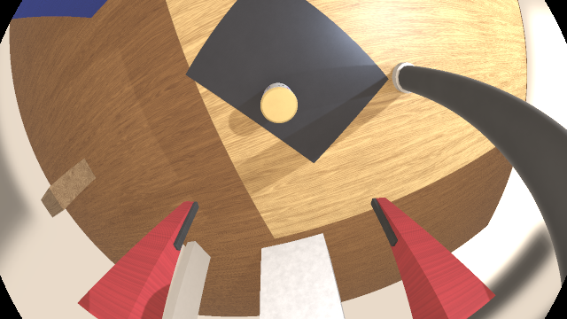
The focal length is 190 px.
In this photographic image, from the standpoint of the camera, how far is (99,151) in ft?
4.607

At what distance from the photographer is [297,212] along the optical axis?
640 mm

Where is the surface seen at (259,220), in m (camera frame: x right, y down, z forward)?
(-0.249, 0.621, 1.873)

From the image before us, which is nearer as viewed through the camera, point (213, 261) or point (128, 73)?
point (128, 73)

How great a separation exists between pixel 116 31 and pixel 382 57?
1.958m

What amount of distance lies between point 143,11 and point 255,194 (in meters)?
1.675

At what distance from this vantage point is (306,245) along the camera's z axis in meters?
1.951

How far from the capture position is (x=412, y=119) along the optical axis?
1.634ft

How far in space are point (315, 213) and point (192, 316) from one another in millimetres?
1937

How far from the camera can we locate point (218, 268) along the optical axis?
91.53 inches

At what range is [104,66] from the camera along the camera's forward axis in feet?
3.379

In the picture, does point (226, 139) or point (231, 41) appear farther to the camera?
point (226, 139)

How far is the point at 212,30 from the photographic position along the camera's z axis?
0.369m

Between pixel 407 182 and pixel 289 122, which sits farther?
pixel 407 182

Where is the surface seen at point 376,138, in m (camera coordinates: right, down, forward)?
(0.279, -0.063, 0.525)

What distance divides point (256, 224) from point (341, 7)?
1.926m

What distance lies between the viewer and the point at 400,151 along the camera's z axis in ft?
1.805
